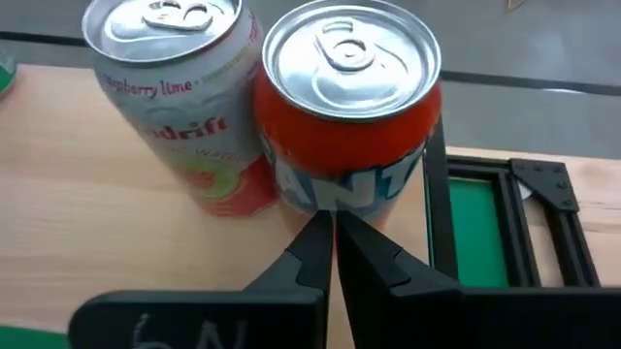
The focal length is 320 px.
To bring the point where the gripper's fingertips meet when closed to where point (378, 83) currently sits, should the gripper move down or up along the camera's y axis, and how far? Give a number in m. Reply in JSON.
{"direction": "up", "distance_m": 0.045}

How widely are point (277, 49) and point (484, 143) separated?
1517 millimetres

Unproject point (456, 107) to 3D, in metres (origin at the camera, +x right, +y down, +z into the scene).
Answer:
(0.702, -0.311, 1.499)

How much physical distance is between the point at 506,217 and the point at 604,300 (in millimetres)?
357

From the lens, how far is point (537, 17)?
177.7cm

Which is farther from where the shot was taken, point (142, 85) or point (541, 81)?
point (541, 81)

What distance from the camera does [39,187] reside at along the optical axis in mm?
217

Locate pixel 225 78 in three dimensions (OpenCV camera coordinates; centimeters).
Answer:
(-2.9, -3.2, 10.8)

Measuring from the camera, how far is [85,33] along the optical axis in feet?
0.34

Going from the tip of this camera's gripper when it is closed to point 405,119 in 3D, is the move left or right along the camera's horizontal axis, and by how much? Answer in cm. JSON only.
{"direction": "right", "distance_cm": 1.8}

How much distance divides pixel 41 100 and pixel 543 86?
75.37 inches

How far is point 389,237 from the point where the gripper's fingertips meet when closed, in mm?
95

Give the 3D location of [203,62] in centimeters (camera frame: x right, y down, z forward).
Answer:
(-3.4, -3.5, 10.2)

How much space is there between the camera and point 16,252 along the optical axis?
195mm

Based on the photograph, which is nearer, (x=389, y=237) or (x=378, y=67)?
(x=378, y=67)

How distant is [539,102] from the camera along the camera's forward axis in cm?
149.4

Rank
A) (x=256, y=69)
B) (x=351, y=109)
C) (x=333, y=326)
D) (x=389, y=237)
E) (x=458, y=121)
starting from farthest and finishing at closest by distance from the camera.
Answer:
(x=458, y=121)
(x=389, y=237)
(x=333, y=326)
(x=256, y=69)
(x=351, y=109)

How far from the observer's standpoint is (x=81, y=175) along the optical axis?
8.69 inches

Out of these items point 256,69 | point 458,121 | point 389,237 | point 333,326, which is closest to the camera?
point 256,69

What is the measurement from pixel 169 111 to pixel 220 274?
0.363ft

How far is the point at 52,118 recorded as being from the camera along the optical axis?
24.7cm

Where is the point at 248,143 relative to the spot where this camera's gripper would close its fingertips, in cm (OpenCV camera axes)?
(-3.7, -3.1, 2.9)

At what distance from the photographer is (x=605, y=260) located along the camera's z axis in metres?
0.33

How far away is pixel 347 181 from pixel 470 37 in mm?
1988

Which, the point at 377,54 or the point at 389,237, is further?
the point at 389,237

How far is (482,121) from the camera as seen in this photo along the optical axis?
4.768 feet

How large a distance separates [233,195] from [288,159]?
7.2cm
